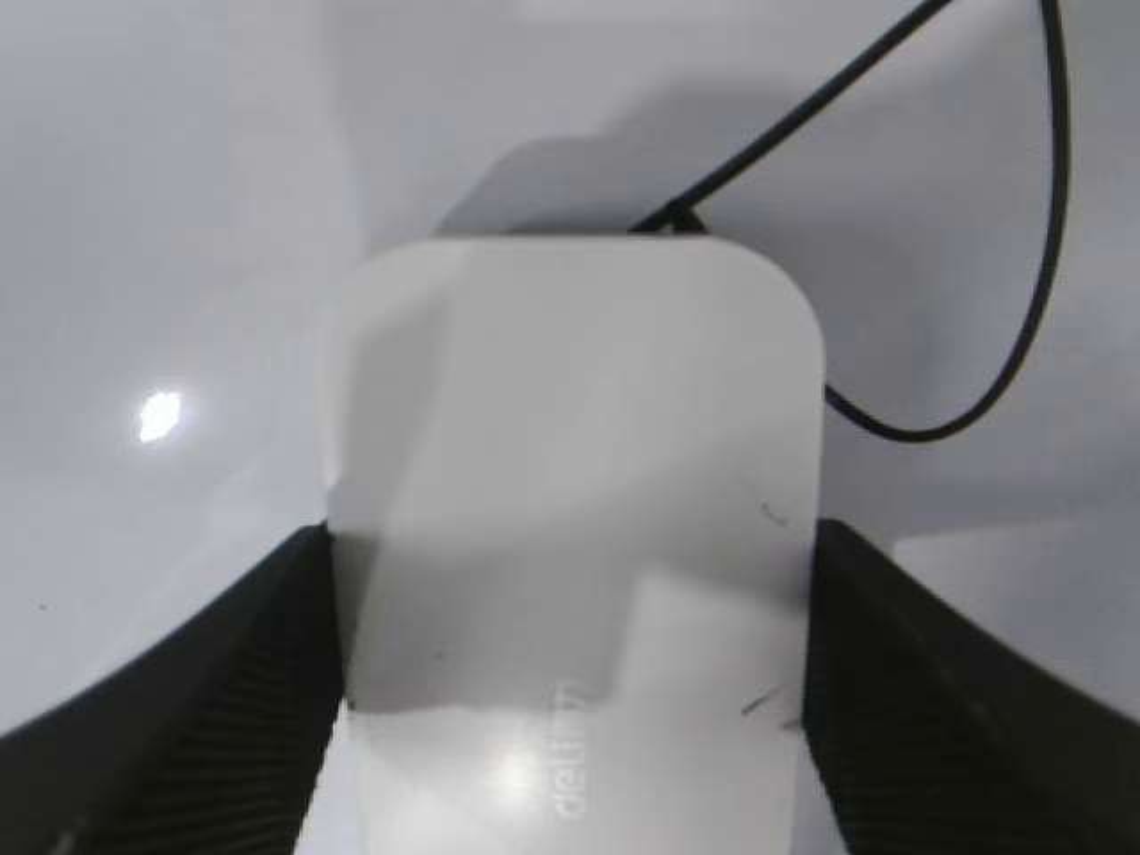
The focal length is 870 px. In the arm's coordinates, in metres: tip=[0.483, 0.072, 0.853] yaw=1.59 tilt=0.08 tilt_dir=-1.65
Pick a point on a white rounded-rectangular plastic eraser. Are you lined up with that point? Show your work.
White rounded-rectangular plastic eraser: at (581, 517)
Where the gripper would land: (565, 578)
Error right in the picture ~ 0.002 m
Error up in the picture ~ 0.015 m
Picture right, in the arm's axes = (cos(yaw), sin(yaw)) = (cos(1.59), sin(1.59)) = (-0.019, 1.000)
Picture up, in the arm's axes = (-sin(yaw), cos(yaw)) = (-1.000, -0.019)
Move = error right * picture right + error up * picture up = 0.002 * (-0.019, 1.000) + 0.015 * (-1.000, -0.019) = (-0.015, 0.002) m
Goal = tip + move = (0.483, 0.072) + (-0.015, 0.002) = (0.468, 0.074) m
Length of the move = sqrt((-0.015)**2 + 0.002**2) = 0.015 m
Lined up (within 0.02 m)? 0.015 < 0.02, so yes
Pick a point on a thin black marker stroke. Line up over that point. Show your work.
Thin black marker stroke: at (1025, 344)
Where the gripper would land: (565, 578)
Error right in the picture ~ 0.069 m
Error up in the picture ~ 0.027 m
Picture right, in the arm's axes = (cos(yaw), sin(yaw)) = (cos(1.59), sin(1.59)) = (-0.019, 1.000)
Picture up, in the arm's axes = (-sin(yaw), cos(yaw)) = (-1.000, -0.019)
Move = error right * picture right + error up * picture up = 0.069 * (-0.019, 1.000) + 0.027 * (-1.000, -0.019) = (-0.028, 0.068) m
Goal = tip + move = (0.483, 0.072) + (-0.028, 0.068) = (0.455, 0.140) m
Length of the move = sqrt((-0.028)**2 + 0.068**2) = 0.074 m
Already lined up (within 0.02 m)? 0.074 >= 0.02, so no
